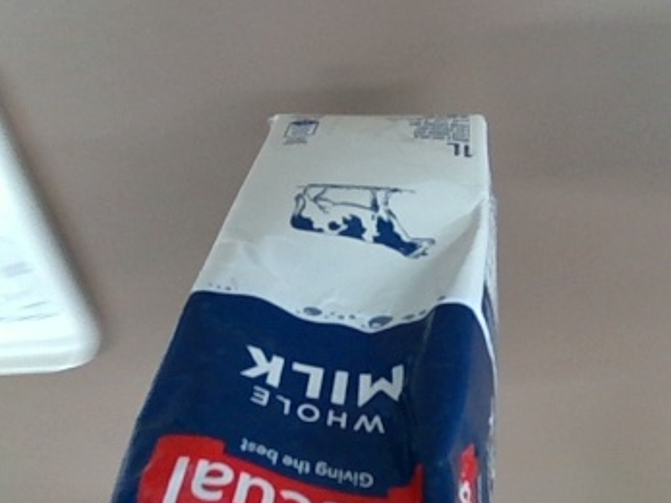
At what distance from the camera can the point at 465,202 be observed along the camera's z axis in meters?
0.215

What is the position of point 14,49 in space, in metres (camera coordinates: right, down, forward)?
(-0.169, -0.106, 0.403)

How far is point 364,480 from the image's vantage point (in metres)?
0.134

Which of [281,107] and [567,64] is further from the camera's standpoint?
[281,107]

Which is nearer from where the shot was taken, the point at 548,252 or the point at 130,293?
the point at 548,252

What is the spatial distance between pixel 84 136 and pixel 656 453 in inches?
15.42

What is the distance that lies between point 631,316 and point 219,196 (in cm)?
23.9

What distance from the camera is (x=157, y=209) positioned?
1.437 feet

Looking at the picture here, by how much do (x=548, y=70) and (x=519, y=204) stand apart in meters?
0.071

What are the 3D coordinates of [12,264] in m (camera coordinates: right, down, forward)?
(-0.203, 0.008, 0.474)

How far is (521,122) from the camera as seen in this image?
0.366m

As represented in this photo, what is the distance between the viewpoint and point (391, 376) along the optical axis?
157 millimetres

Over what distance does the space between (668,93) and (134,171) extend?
0.280 m

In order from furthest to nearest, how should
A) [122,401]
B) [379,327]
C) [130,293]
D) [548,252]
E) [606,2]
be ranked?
[122,401] → [130,293] → [548,252] → [606,2] → [379,327]

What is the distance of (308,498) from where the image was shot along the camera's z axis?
130 mm

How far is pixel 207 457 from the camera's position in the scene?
0.136 meters

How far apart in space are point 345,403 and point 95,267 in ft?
1.169

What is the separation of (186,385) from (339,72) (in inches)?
9.93

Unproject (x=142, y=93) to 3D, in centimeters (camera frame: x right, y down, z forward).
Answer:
(-10.2, -8.3, 40.2)

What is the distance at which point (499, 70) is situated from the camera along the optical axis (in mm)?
355

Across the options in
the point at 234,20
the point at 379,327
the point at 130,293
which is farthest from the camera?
the point at 130,293

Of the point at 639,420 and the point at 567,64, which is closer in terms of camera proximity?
the point at 567,64

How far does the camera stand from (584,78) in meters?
0.348
